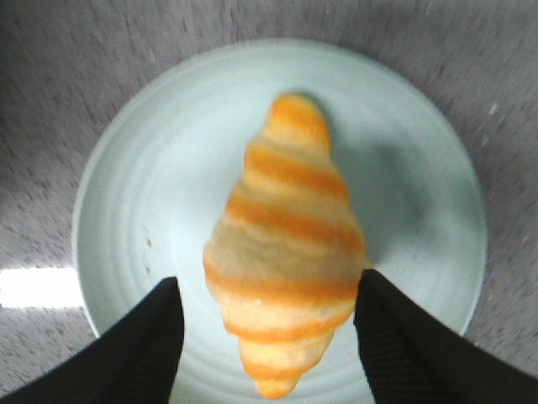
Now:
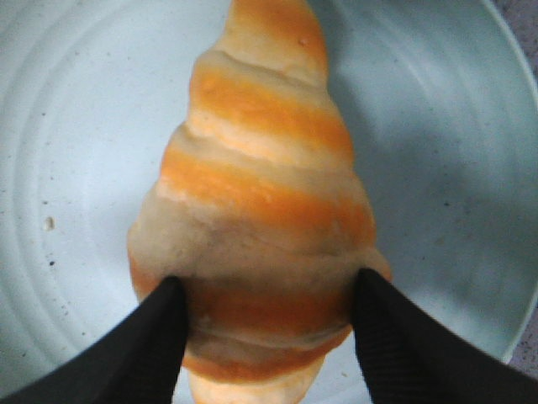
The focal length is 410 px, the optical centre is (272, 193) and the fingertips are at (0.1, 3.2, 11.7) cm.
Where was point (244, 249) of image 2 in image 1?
[279, 254]
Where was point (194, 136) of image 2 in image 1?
[248, 187]
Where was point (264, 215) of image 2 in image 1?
[290, 235]
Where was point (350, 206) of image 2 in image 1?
[346, 228]
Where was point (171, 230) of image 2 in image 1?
[235, 244]
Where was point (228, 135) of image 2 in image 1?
[269, 187]
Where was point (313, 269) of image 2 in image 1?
[320, 268]
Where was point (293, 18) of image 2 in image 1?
[308, 118]
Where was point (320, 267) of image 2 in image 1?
[325, 267]
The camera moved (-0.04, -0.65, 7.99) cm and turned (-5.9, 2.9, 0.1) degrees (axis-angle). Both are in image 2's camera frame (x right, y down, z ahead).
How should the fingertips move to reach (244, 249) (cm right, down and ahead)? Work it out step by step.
Match in image 1: (279, 254)
Lens distortion: small
Corrected for the turn = (279, 254) rotated by (5.9, -2.9, -0.1) degrees = (258, 211)
Shift in y = 211 - 249 = -38 px
Pixels from centre = 211 - 193 = 18 px
Depth = (focal length * move down - pixels from centre * move ahead) / shift = (410 * (-0.65) - 18 * 7.99) / (-38) = (-266.5 - 143.82) / (-38) = -410.32 / (-38) = 10.8 cm
Right of the camera = (x - centre x) * depth / focal length = (244 - 272) * 10.8 / 410 = -0.7 cm
Down from the camera = (y - centre y) * depth / focal length = (249 - 193) * 10.8 / 410 = 1.5 cm
From the fingertips = (right, down, depth) - fingertips = (-0.7, 1.5, 10.8) - (0.1, 3.2, 11.7) = (-0.8, -1.7, -0.9) cm
Would the fingertips close on that exact spot? no
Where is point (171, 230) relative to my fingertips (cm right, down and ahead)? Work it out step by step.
Match in image 1: (235, 244)
Lens distortion: small
Corrected for the turn = (235, 244) rotated by (5.9, -2.9, -0.1) degrees = (214, 202)
Shift in x = 214 - 171 = 43 px
Pixels from centre = 214 - 272 = -58 px
Depth = (focal length * move right - pixels from centre * move ahead) / shift = (410 * (-0.04) - (-58) * 7.99) / 43 = (-16.4 - (-463.42)) / 43 = 447.02 / 43 = 10.4 cm
Right of the camera = (x - centre x) * depth / focal length = (171 - 272) * 10.4 / 410 = -2.6 cm
Down from the camera = (y - centre y) * depth / focal length = (230 - 193) * 10.4 / 410 = 0.9 cm
From the fingertips = (right, down, depth) - fingertips = (-2.6, 0.9, 10.4) - (0.1, 3.2, 11.7) = (-2.7, -2.3, -1.3) cm
Would the fingertips close on that exact spot? no
